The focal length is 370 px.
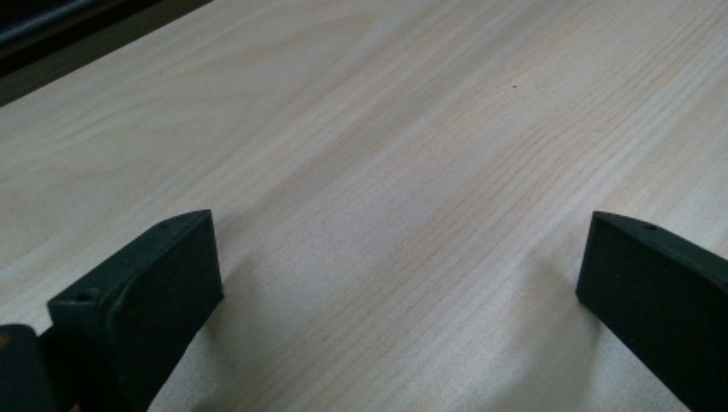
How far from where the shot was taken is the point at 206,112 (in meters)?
0.155

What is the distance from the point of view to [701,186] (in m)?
0.139

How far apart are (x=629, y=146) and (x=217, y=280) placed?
15.9cm

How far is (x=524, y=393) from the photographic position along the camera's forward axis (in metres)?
0.106

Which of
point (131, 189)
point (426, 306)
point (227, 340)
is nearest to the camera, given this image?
point (227, 340)

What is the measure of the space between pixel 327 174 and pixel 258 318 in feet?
0.204

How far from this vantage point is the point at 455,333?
0.374 feet

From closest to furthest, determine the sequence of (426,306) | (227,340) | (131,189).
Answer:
(227,340) < (426,306) < (131,189)

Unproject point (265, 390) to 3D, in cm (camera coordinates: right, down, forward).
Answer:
(-2.5, 4.7, 9.5)

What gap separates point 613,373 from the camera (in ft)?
0.293

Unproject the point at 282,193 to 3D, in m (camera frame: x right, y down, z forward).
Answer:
(-0.029, -0.005, 0.137)

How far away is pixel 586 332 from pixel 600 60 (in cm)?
13.6

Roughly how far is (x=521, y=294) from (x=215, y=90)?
145mm

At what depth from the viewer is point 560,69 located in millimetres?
168

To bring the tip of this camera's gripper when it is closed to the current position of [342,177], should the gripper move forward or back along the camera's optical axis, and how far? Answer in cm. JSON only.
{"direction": "forward", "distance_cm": 2.8}

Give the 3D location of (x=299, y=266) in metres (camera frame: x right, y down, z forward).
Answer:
(-0.021, 0.020, 0.124)

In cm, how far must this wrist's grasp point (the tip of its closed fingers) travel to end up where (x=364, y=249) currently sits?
1.9

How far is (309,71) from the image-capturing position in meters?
0.166

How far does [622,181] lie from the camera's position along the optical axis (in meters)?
0.140

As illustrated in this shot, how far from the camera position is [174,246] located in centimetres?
7.3

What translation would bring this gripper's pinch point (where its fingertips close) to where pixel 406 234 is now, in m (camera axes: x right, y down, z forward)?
(0.004, 0.003, 0.017)

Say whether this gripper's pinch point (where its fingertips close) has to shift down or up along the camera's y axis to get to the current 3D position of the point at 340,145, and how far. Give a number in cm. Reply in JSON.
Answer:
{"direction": "up", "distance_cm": 3.0}

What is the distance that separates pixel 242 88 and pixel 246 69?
0.012 metres

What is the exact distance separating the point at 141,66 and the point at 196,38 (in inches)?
1.11

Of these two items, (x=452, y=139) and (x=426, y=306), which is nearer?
(x=426, y=306)

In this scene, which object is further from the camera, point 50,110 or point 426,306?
point 50,110

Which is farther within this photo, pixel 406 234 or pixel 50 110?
pixel 50 110
